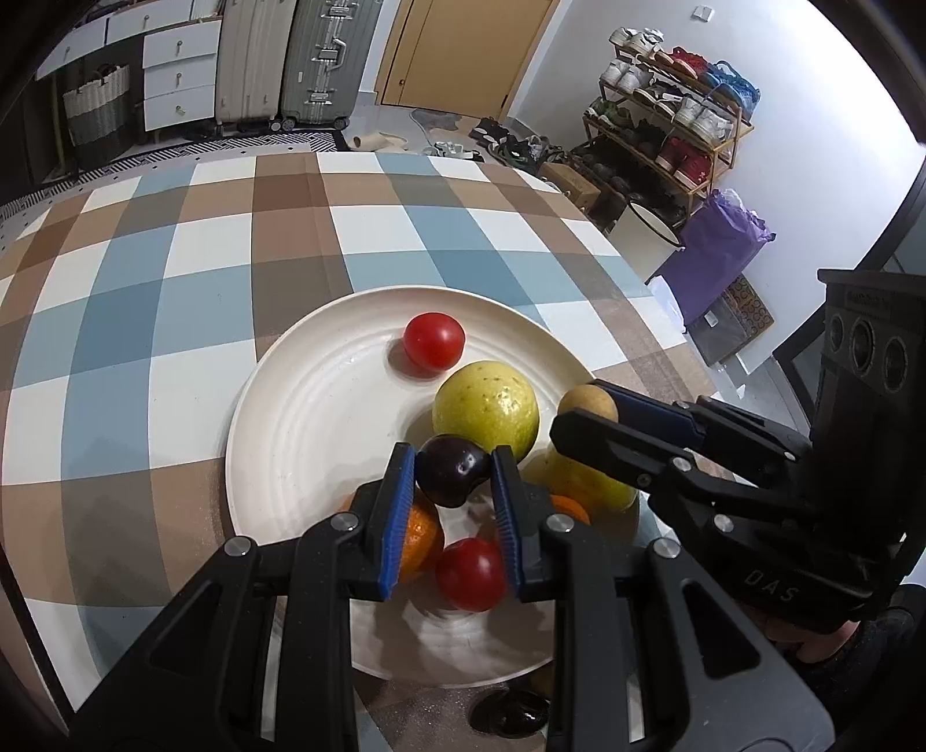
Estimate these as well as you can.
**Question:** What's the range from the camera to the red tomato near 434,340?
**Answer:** Estimated at 20.8 cm.

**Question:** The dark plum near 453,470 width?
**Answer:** My estimate is 2.6 cm.

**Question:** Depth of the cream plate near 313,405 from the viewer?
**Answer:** I'd say 18.6 cm.

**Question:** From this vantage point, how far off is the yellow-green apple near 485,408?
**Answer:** Somewhere near 16.5 cm.

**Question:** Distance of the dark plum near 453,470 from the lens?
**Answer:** Somewhere near 12.1 cm.

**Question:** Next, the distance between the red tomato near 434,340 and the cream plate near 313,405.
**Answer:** About 7.9 cm apart.

